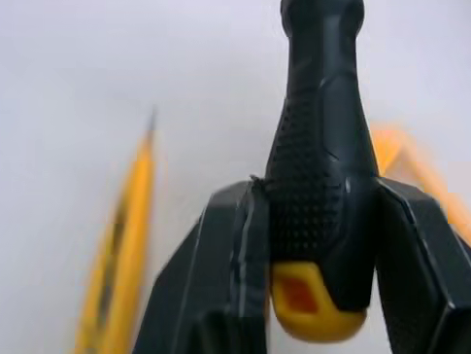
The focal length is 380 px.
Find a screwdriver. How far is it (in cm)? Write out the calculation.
Pixel: (321, 166)
Opposite edges: (269, 158), (374, 158)
Span in the image = 374 - 269 = 105 px
Actual span ≈ 2.3 cm
Distance = focal length · actual span / span in the image = 380 · 2.3 / 105 = 8.3 cm
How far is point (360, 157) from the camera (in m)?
0.08
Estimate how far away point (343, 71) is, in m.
0.09
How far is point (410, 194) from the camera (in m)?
0.07
